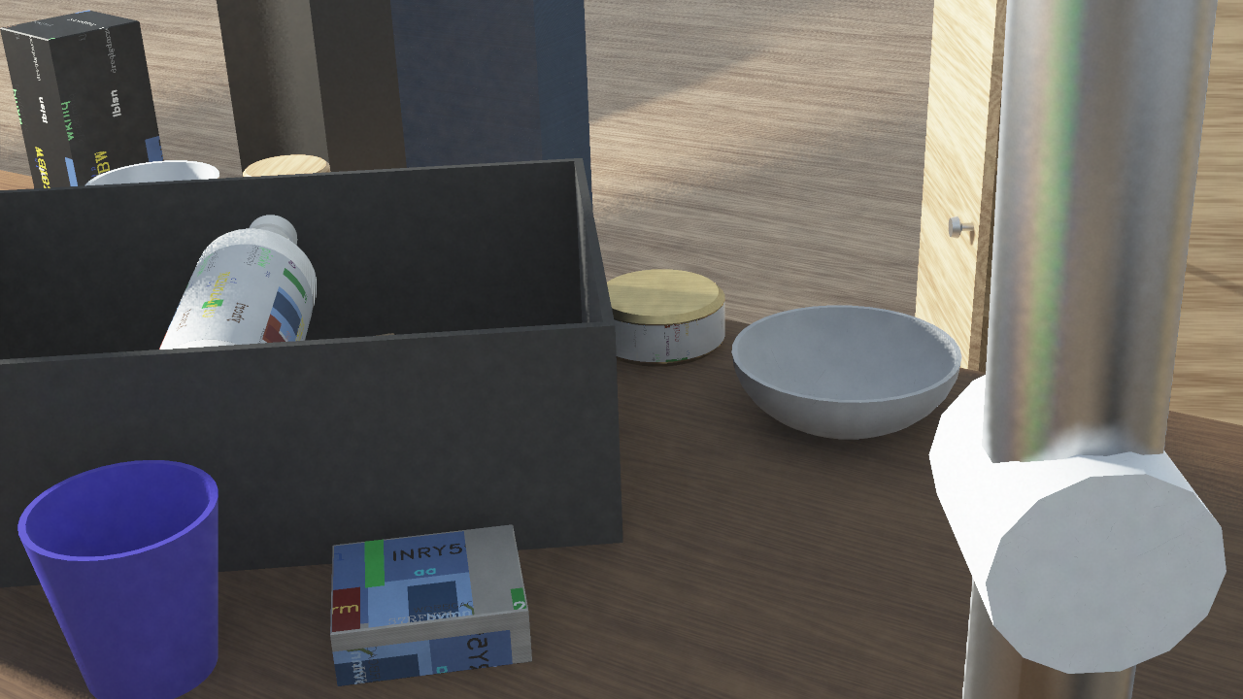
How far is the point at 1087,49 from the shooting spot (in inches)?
14.59

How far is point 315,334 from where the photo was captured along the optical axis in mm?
939

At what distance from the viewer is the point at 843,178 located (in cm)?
337.5

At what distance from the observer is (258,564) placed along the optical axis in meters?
0.713

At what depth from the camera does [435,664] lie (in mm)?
632

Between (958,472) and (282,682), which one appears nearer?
(958,472)

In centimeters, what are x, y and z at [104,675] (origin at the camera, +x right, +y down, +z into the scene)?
(-22.0, 13.8, 61.2)

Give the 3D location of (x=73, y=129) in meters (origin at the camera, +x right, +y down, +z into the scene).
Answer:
(-0.387, -0.155, 1.016)

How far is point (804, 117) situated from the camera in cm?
383.4

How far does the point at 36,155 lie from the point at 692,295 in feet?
1.658

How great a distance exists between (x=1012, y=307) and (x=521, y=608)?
0.959 ft

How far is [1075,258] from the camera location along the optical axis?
0.394m

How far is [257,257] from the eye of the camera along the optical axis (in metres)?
0.783

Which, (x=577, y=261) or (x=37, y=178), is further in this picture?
(x=37, y=178)

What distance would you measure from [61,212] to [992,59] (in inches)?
44.81

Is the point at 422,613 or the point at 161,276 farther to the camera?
the point at 161,276

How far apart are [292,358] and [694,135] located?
10.245 feet
